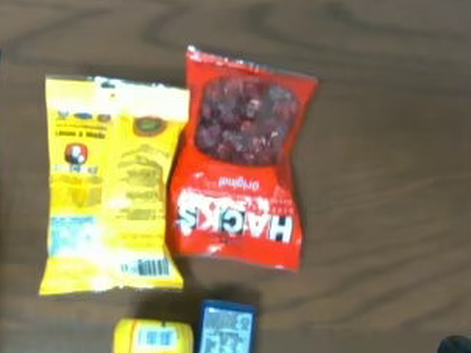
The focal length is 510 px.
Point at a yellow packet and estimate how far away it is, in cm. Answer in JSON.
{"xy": [116, 117], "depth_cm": 40.3}
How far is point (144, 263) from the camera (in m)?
0.375
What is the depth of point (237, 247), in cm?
38.7
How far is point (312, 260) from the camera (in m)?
0.399
